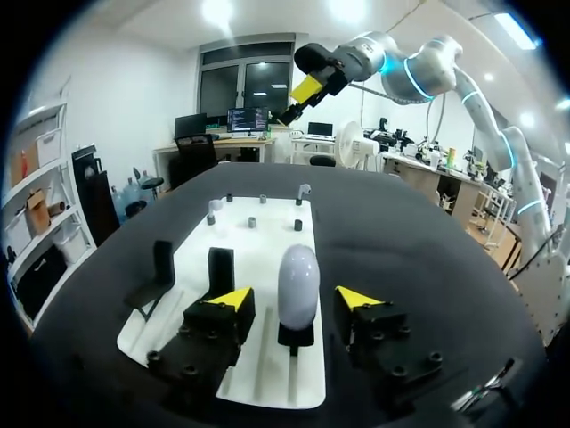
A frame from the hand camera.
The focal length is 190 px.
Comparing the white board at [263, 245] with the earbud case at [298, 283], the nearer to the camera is the earbud case.
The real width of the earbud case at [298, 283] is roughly 2 cm.
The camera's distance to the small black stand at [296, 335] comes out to 9 cm.
